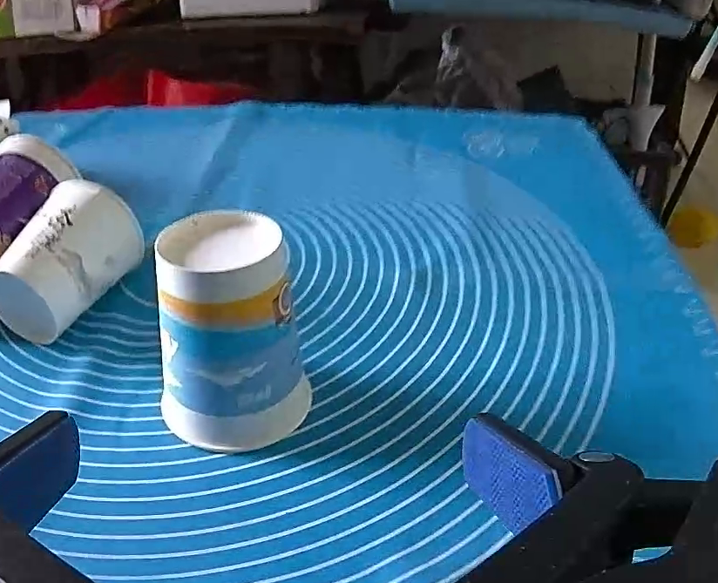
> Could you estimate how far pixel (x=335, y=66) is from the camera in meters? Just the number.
1.27
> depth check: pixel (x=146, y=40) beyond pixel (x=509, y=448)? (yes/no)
yes
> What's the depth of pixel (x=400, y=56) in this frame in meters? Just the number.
1.29
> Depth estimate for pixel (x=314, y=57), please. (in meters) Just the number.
1.23
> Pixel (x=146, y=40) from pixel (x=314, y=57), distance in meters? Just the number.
0.33
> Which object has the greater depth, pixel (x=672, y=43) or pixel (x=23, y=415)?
pixel (x=672, y=43)
